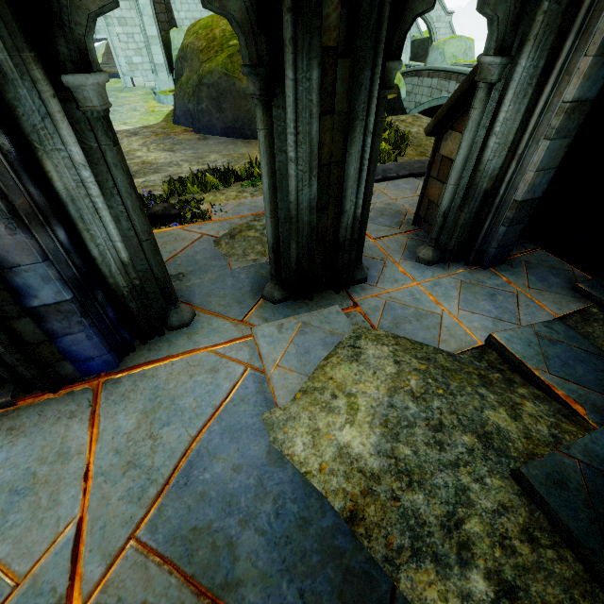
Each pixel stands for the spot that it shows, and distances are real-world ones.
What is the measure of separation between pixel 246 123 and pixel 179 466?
1060cm

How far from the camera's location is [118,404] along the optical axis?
2.62 m

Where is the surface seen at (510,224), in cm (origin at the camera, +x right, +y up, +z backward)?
(250, 94, -363)

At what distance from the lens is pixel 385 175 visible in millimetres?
6363

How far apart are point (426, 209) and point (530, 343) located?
2.50 metres

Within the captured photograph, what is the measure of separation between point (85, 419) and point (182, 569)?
1439 mm

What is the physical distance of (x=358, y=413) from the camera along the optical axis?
239 cm

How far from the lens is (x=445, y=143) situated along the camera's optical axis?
4008 millimetres

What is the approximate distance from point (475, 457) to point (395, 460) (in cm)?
51

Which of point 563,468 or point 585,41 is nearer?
point 563,468

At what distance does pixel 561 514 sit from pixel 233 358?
257 cm

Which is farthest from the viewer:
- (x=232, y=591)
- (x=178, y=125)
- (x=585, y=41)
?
(x=178, y=125)

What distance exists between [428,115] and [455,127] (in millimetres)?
23577

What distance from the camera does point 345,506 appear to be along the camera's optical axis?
2.04 m

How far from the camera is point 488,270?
407 centimetres

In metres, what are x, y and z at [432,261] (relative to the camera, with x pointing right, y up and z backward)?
(1.78, 0.55, -4.11)

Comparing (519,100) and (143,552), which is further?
(519,100)

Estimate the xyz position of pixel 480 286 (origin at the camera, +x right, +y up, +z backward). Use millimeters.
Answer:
(2263, 197, -3822)

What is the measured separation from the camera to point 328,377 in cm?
276

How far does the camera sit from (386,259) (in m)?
4.27

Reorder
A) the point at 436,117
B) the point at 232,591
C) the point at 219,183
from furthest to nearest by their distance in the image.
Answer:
1. the point at 219,183
2. the point at 436,117
3. the point at 232,591

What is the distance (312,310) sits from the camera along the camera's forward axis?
3.48 m
